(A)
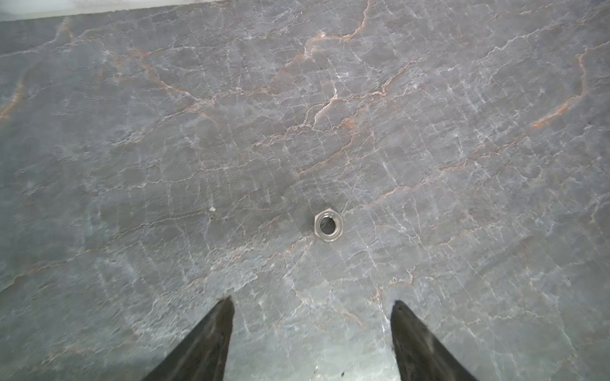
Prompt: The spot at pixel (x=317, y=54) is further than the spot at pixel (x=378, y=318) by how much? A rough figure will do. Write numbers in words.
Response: forty millimetres

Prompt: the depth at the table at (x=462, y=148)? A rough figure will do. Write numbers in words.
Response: two hundred five millimetres

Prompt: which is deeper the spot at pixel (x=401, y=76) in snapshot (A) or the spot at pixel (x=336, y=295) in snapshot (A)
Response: the spot at pixel (x=401, y=76) in snapshot (A)

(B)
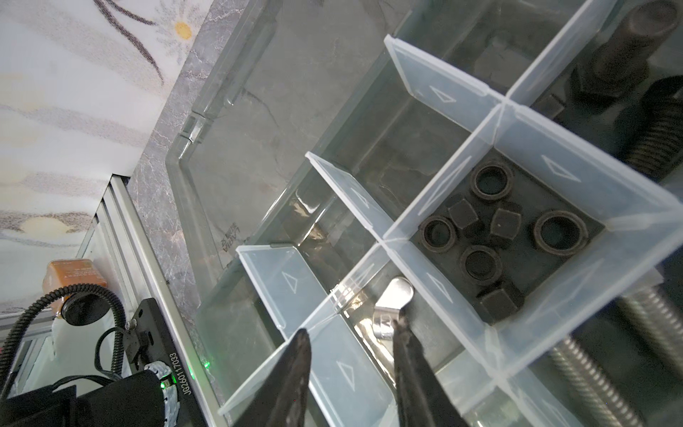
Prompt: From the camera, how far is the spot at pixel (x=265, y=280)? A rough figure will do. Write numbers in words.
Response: one hundred forty-eight millimetres

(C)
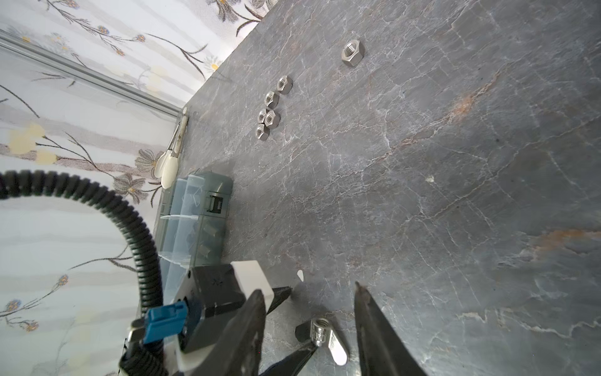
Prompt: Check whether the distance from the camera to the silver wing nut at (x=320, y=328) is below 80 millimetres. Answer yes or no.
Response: no

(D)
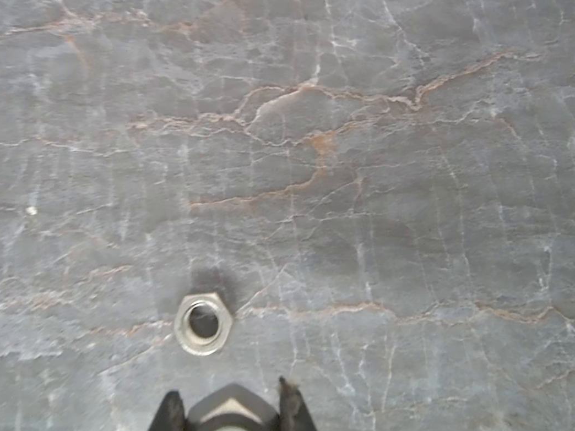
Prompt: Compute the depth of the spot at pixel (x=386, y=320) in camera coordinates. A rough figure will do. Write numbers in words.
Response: one hundred seventy-three millimetres

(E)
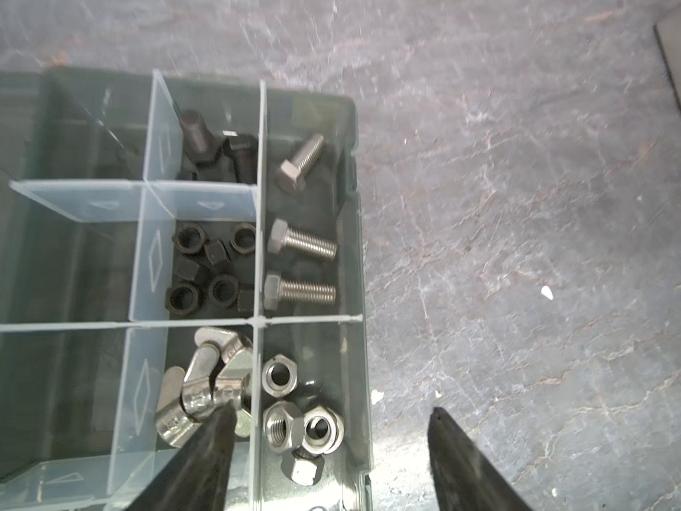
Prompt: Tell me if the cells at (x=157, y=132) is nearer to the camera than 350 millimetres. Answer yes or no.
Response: yes

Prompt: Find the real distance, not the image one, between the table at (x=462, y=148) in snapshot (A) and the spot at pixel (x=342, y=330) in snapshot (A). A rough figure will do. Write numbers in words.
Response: one hundred eighty-nine millimetres

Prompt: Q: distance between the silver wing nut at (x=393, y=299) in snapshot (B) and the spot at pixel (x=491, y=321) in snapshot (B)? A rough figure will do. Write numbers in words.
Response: fifty millimetres

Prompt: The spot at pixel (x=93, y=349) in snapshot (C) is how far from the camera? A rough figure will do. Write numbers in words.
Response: five hundred ninety-seven millimetres

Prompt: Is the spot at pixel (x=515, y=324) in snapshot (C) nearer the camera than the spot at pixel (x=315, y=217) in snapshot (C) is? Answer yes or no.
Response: yes

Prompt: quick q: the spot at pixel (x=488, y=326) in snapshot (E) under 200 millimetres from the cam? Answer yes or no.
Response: no

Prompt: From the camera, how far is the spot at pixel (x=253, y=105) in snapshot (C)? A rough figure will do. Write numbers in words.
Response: four hundred eight millimetres

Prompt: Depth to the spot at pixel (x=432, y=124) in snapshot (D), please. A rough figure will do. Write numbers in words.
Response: one hundred eighty-three millimetres

